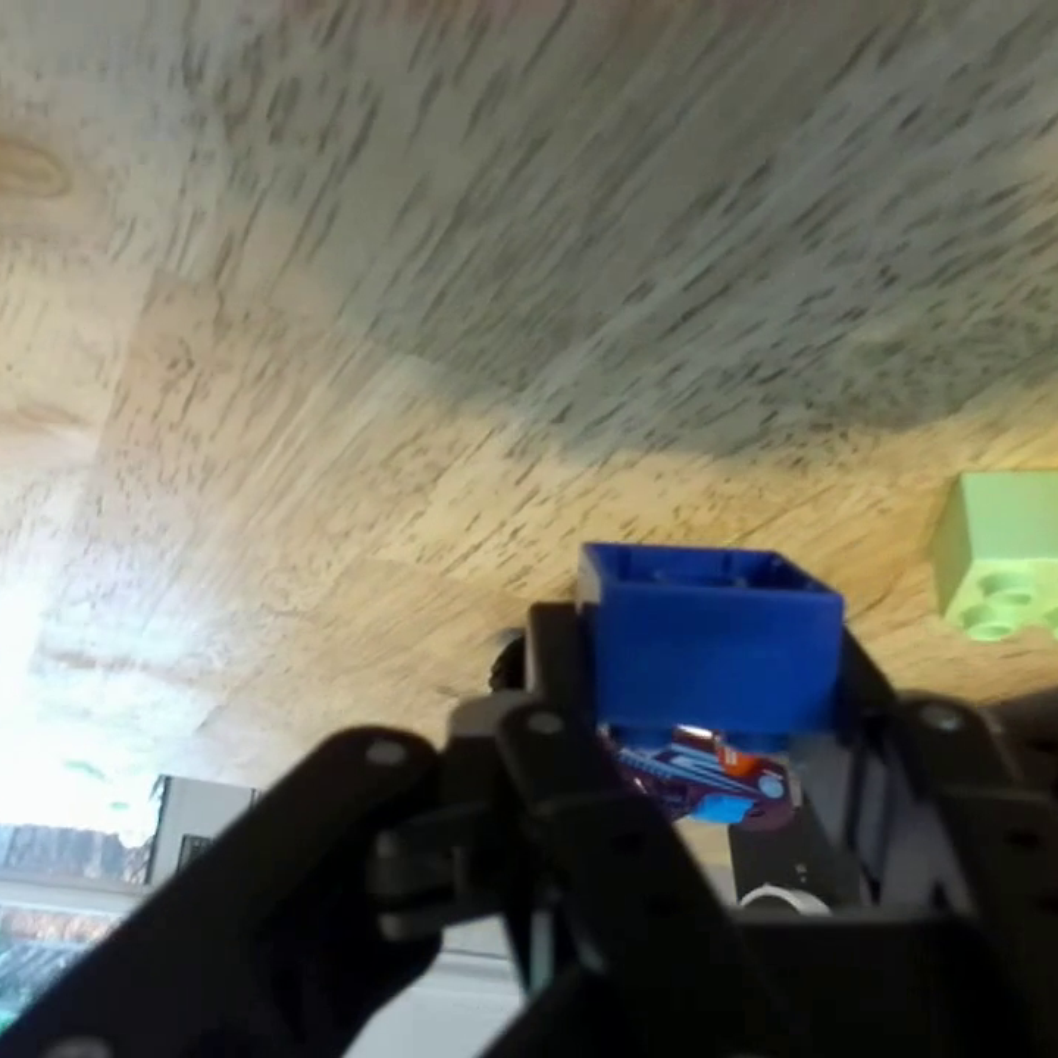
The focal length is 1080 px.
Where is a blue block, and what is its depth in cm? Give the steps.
Position in the image: (714, 622)
Edge pixels: (591, 641), (839, 654)
Size in pixels = √((839 - 591)² + (654 - 641)²) = 248 px
Actual size ≈ 3.4 cm
Distance from the camera = focal length × actual size / size in pixels = 1080 × 3.4 / 248 = 14.8 cm
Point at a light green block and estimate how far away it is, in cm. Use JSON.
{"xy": [1048, 545], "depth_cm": 19.8}
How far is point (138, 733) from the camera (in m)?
0.43
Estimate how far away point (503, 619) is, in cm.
29.3
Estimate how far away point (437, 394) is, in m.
0.20
